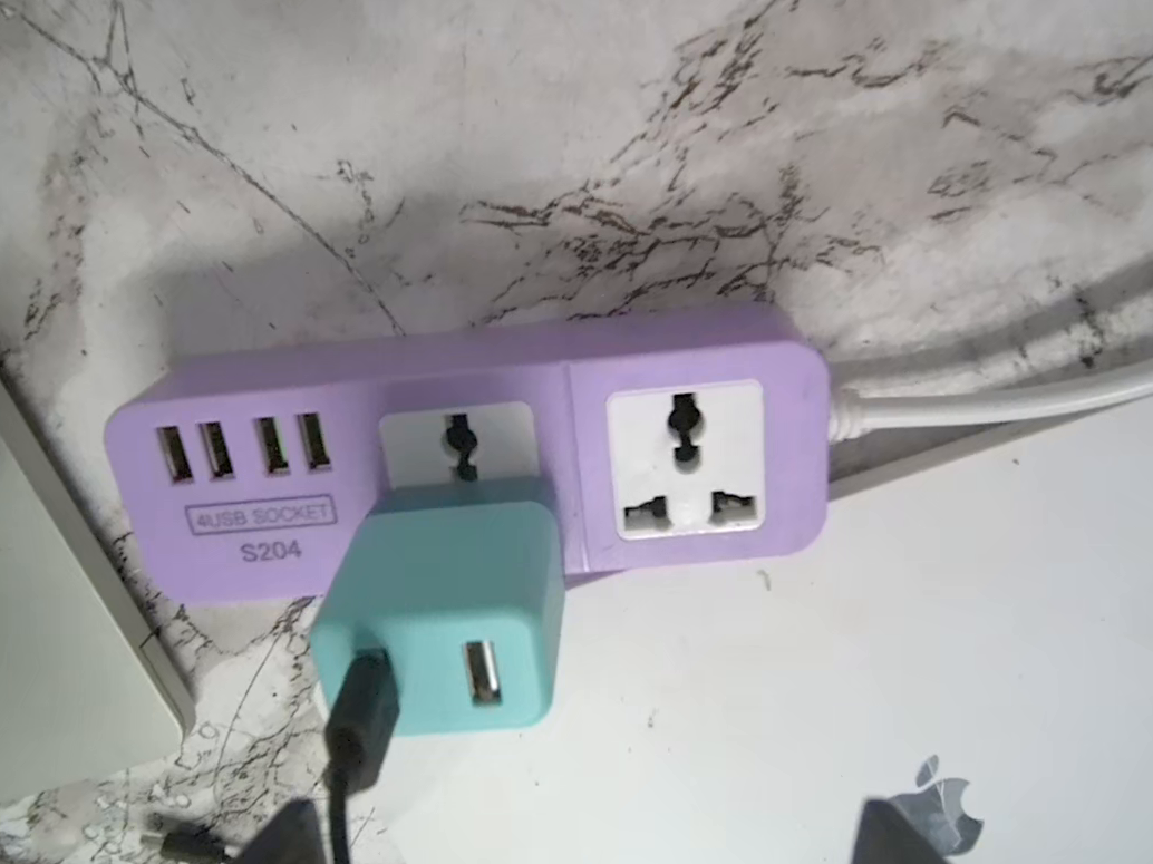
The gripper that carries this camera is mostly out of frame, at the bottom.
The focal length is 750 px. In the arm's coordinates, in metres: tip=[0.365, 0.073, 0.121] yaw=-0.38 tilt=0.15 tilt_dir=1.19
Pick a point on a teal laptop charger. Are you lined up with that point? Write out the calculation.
Teal laptop charger: pixel (439, 623)
Going straight down, the gripper lands at: (599, 544)
Error right in the picture ≈ -0.026 m
Error up in the picture ≈ 0.009 m, ignoring height (the point only appears below the landing spot because of the viewpoint)
Picture right, in the arm's axes = (cos(yaw), sin(yaw)) = (cos(-0.38), sin(-0.38)) = (0.929, -0.371)
Picture up, in the arm's axes = (-sin(yaw), cos(yaw)) = (0.371, 0.929)
Move = error right * picture right + error up * picture up = -0.026 * (0.929, -0.371) + 0.009 * (0.371, 0.929) = (-0.021, 0.018) m
New position = tip + move = (0.365, 0.073) + (-0.021, 0.018) = (0.344, 0.091) m
Length of the move = sqrt((-0.021)^2 + 0.018^2) = 0.028 m
Lined up (within 0.02 m)? 0.028 >= 0.02, so no
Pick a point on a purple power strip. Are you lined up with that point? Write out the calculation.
Purple power strip: pixel (697, 381)
Going straight down, the gripper lands at: (599, 544)
Error right in the picture ≈ 0.021 m
Error up in the picture ≈ 0.036 m
Picture right, in the arm's axes = (cos(yaw), sin(yaw)) = (cos(-0.38), sin(-0.38)) = (0.929, -0.371)
Picture up, in the arm's axes = (-sin(yaw), cos(yaw)) = (0.371, 0.929)
Move = error right * picture right + error up * picture up = 0.021 * (0.929, -0.371) + 0.036 * (0.371, 0.929) = (0.033, 0.026) m
New position = tip + move = (0.365, 0.073) + (0.033, 0.026) = (0.398, 0.099) m
Length of the move = sqrt(0.033^2 + 0.026^2) = 0.042 m
Lined up (within 0.02 m)? 0.042 >= 0.02, so no
